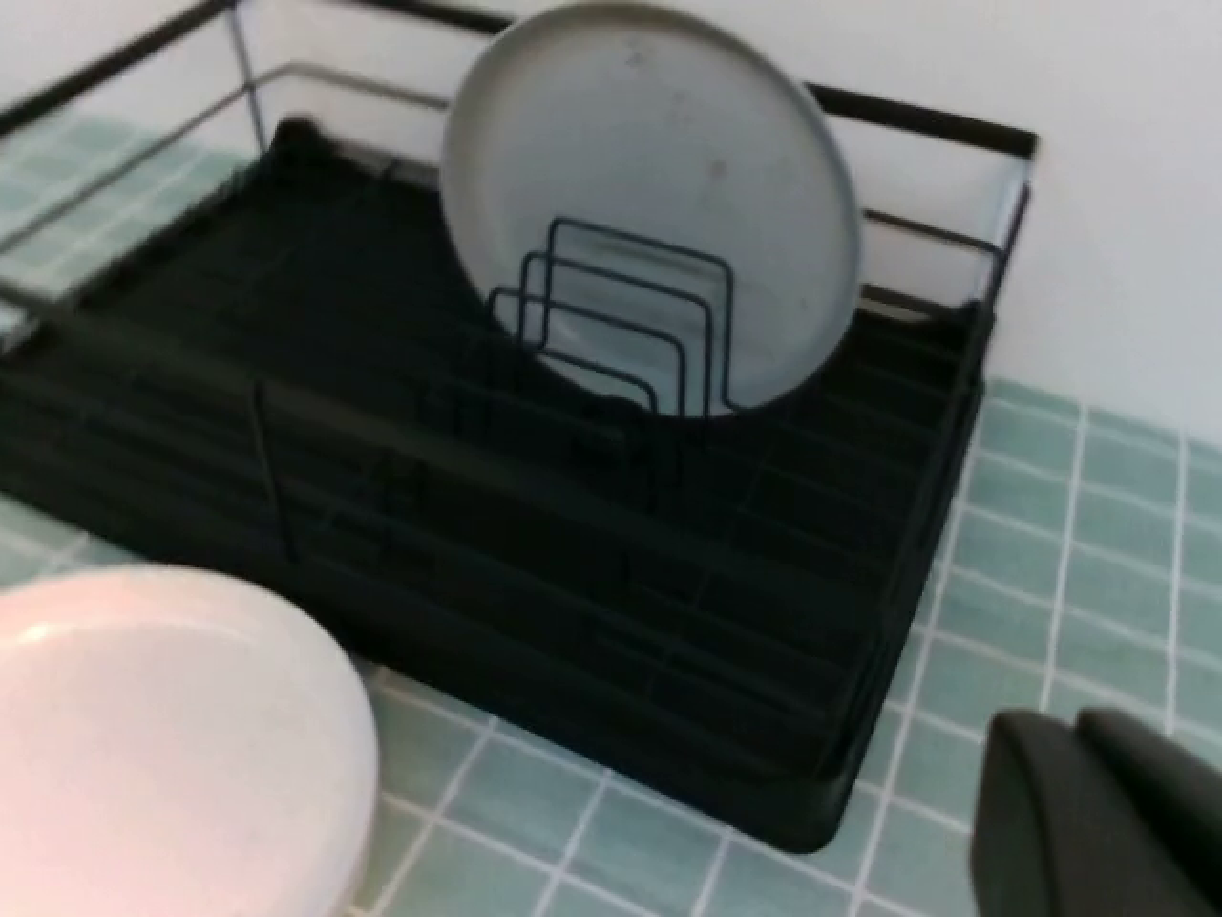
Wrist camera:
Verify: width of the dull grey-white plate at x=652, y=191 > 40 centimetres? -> No
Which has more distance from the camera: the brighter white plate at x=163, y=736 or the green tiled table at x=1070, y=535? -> green tiled table
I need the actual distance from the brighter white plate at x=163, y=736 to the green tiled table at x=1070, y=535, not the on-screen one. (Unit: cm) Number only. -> 36.2
